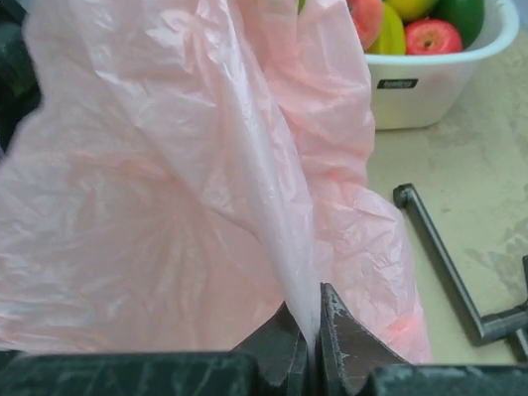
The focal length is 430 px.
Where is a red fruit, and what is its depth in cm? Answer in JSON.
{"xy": [432, 35], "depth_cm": 46.9}
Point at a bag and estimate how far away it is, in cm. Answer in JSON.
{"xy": [218, 191], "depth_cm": 13.7}
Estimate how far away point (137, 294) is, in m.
0.17
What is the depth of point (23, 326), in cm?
17.1
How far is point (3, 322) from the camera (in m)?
0.17
